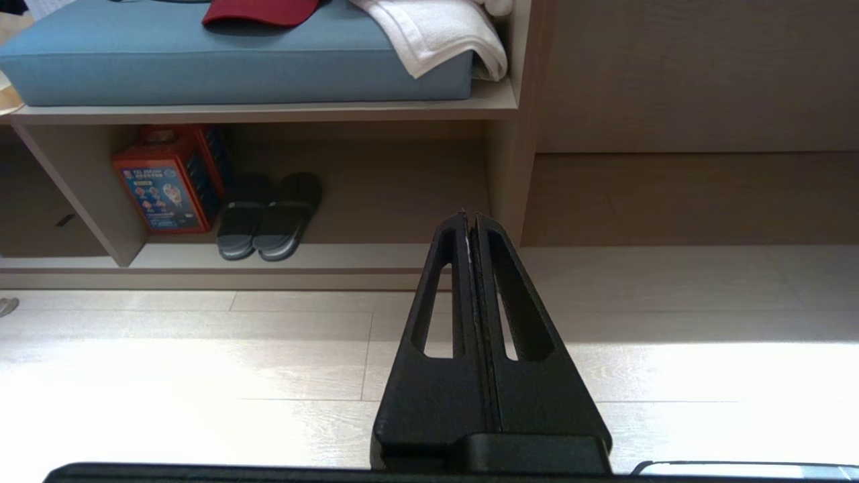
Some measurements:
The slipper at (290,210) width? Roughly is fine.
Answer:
4 in
